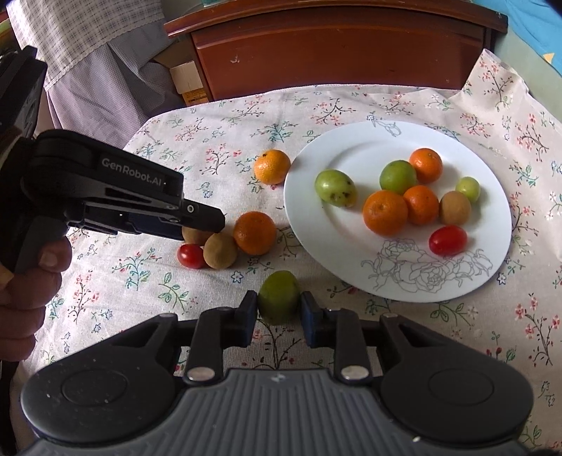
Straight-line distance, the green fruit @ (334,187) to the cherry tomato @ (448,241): 9.3 centimeters.
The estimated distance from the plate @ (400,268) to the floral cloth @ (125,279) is 22.8 centimeters.
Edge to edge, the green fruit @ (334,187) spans 3.6 centimeters.
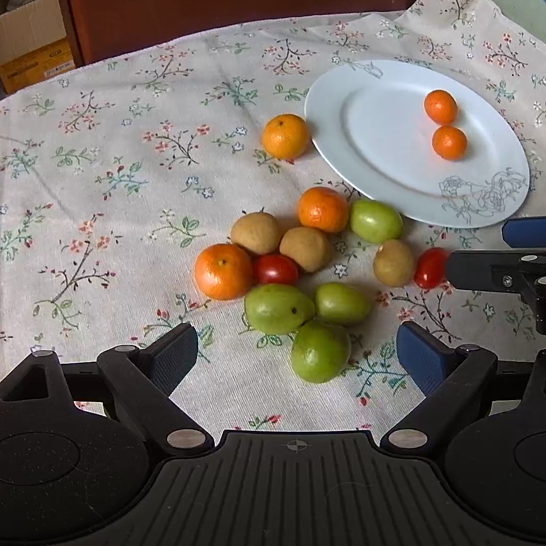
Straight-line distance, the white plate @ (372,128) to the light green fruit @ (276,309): 18.5 centimeters.
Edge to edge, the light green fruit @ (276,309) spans 3.6 centimeters.
